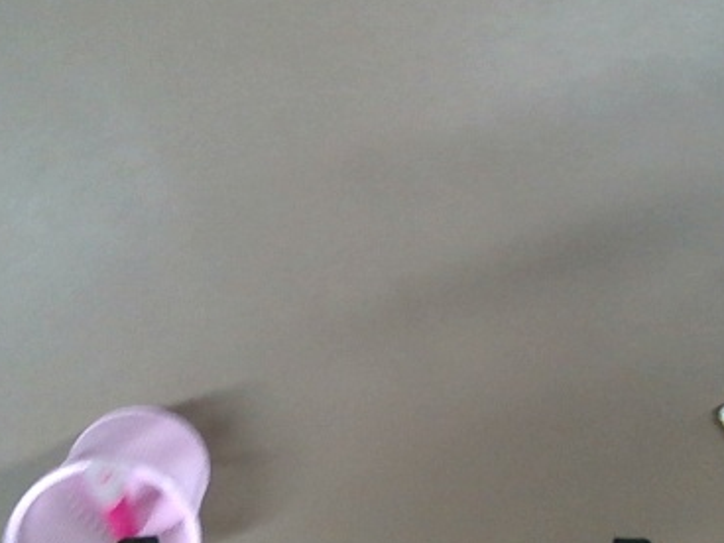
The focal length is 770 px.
whats closer to the camera the surface at (528, 482) or the cup at pixel (44, 542) the cup at pixel (44, 542)
how far between the cup at pixel (44, 542) and the surface at (368, 294)
[mm] 224 millimetres
For this image, determine the depth of the surface at (119, 412). [mm] 469 millimetres
Report the depth value at the surface at (156, 390). [mm] 471 millimetres
Report the point-to-point distance between the surface at (119, 412) and the surface at (156, 390). [mm] 25 millimetres
